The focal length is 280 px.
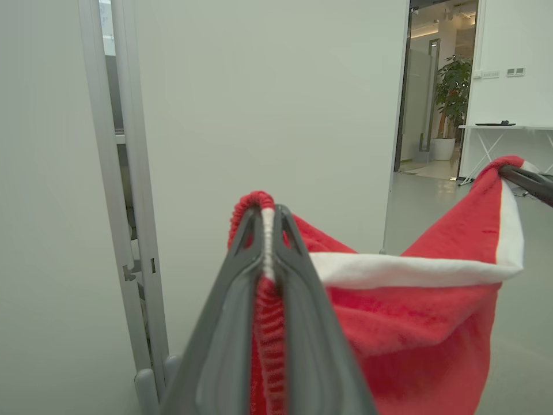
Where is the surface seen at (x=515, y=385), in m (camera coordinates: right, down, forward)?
(0.384, 0.286, 0.456)

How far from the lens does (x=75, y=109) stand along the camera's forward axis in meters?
0.44

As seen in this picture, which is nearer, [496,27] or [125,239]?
[125,239]

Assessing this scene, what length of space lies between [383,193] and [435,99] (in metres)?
3.94

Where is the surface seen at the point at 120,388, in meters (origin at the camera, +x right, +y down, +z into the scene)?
(-0.347, 0.406, 0.601)

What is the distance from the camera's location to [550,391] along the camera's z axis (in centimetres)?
44.4

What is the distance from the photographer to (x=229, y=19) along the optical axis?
1.878 ft

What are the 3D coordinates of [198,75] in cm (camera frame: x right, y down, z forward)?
(-16.1, -27.6, 56.0)

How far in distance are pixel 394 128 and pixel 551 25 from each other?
3.08 m

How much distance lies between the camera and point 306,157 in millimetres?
811

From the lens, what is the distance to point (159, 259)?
1.968 feet

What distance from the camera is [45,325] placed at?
0.48 meters

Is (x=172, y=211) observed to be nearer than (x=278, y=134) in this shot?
Yes

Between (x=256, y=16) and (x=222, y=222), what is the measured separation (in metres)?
0.48

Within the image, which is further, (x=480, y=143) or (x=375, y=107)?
(x=480, y=143)

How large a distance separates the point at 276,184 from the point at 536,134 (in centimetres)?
343.0

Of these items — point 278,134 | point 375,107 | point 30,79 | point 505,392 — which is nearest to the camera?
point 30,79

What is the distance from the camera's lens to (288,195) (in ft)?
2.63

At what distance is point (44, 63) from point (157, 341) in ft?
1.97

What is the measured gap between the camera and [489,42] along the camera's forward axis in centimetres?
298.3

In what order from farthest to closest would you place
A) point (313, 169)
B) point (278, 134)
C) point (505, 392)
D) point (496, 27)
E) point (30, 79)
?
point (496, 27), point (313, 169), point (278, 134), point (505, 392), point (30, 79)

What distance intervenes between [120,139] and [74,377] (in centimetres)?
48.6

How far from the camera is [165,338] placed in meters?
0.65
